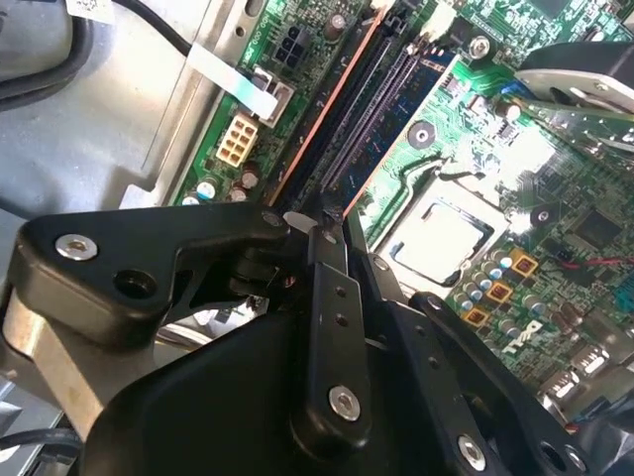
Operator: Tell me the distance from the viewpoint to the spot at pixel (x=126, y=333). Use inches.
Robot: 2.6 in
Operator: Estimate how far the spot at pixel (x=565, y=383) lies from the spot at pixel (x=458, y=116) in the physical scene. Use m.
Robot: 0.178 m
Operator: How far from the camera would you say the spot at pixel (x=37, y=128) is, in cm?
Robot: 17.8 cm
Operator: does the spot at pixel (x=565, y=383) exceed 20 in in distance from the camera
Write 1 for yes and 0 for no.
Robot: 0
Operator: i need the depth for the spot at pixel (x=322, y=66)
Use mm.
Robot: 153 mm
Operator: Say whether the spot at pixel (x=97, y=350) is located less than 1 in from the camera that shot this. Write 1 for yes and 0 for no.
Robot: 0
